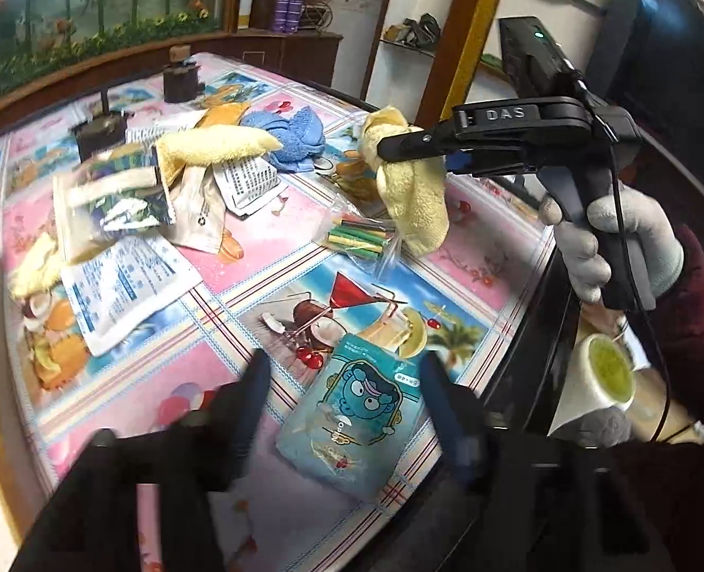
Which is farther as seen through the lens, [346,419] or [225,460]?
[346,419]

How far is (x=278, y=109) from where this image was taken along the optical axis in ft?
1.32

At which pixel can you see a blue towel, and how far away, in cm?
(294, 128), 28.7 cm

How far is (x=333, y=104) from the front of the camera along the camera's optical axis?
41.5 cm

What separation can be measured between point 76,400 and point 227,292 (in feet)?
0.40

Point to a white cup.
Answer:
[603, 373]

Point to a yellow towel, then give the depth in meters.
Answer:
[414,197], 0.212 meters

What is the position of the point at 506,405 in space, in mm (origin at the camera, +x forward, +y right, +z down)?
(182, 98, 76)

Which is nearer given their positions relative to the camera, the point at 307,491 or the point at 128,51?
the point at 307,491

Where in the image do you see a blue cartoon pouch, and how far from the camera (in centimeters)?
[353,409], 14.9 centimeters

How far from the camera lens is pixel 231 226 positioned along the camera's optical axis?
24.0 cm

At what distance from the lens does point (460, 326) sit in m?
0.22

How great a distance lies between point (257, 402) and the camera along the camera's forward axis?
0.314 feet

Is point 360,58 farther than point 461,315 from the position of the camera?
Yes

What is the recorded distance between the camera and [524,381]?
19.6cm

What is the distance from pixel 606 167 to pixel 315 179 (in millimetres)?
251

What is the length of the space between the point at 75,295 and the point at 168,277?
65 millimetres

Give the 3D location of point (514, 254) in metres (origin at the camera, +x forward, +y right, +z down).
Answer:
(0.292, 0.160, -0.030)

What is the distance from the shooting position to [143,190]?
0.581 feet

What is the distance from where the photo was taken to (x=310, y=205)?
27.6cm

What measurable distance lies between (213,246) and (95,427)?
0.475ft
